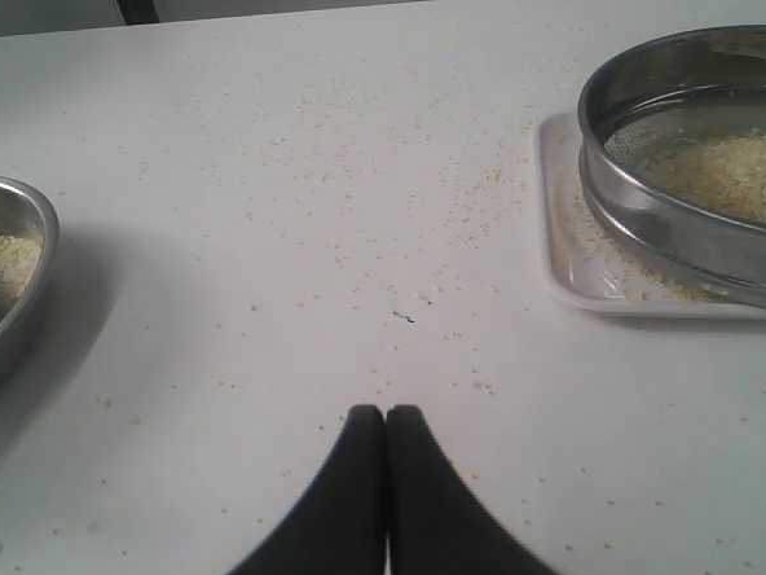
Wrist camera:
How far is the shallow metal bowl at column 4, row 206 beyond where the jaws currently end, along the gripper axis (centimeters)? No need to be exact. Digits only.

28

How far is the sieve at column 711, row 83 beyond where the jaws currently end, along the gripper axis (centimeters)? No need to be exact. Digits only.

33

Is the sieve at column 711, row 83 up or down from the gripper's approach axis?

up

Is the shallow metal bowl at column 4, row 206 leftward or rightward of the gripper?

left

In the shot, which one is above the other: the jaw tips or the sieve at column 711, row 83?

the sieve at column 711, row 83

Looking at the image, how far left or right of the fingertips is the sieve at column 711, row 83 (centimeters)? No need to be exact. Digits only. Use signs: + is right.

21

